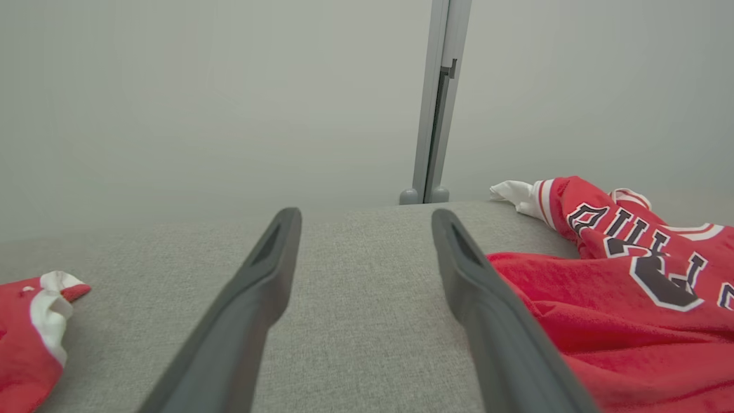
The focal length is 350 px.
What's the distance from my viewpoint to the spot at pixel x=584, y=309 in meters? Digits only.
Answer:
0.210
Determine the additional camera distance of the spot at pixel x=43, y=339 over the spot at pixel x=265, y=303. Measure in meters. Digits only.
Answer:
0.106
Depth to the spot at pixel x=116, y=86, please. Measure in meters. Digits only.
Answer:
0.551
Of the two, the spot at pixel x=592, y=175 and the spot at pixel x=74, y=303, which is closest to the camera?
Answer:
spot at pixel x=74, y=303
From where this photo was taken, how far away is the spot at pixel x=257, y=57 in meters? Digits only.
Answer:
0.562
